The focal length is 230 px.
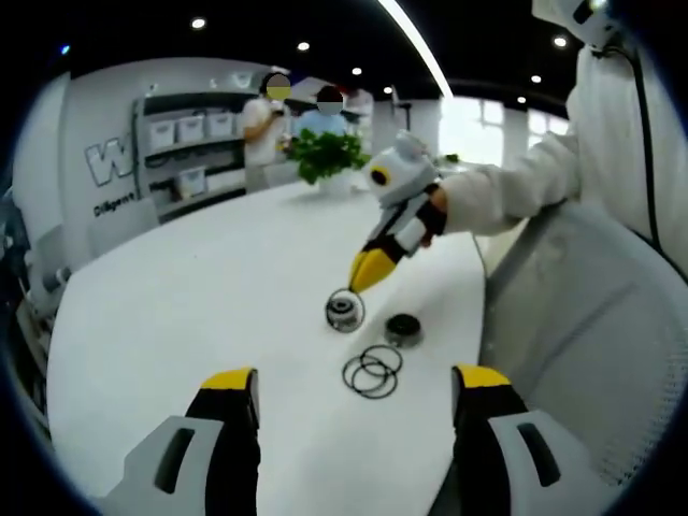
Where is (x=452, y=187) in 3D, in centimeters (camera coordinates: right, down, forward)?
(13.0, -9.8, 25.9)

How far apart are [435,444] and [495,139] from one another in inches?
215.89

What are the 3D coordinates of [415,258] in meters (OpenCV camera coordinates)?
(0.126, -0.012, 0.430)

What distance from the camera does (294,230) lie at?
589 mm

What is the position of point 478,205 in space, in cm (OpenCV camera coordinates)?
(16.9, -7.7, 26.0)

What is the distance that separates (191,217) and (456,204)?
1.03 m

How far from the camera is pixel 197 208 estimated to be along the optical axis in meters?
2.21

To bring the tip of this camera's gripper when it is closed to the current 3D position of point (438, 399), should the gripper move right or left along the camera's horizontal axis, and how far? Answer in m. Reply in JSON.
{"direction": "right", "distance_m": 0.079}

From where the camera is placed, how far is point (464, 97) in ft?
11.77

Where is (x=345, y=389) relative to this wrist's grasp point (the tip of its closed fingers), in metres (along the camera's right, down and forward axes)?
(-0.008, 0.059, 0.077)

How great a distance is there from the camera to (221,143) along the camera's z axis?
194.8cm

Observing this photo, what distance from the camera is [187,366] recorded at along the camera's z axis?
19.6cm

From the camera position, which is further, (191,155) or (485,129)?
(485,129)

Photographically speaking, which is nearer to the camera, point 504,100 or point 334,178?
point 334,178

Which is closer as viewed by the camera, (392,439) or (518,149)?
(392,439)

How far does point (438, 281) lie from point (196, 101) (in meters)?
2.69

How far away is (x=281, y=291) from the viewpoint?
0.34 metres

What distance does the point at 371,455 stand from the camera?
0.13 meters

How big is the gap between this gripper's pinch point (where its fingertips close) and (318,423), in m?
0.09

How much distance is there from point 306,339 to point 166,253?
0.54 metres

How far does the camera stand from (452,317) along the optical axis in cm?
27.8

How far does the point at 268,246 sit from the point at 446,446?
19.30 inches

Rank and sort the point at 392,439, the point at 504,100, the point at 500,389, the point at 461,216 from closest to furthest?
the point at 500,389 < the point at 392,439 < the point at 461,216 < the point at 504,100

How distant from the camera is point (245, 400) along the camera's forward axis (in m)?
0.08

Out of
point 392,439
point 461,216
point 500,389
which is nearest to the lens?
point 500,389

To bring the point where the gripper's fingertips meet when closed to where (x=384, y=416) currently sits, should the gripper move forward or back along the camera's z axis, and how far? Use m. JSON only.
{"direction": "forward", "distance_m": 0.050}

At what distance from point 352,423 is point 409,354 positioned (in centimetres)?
10.0
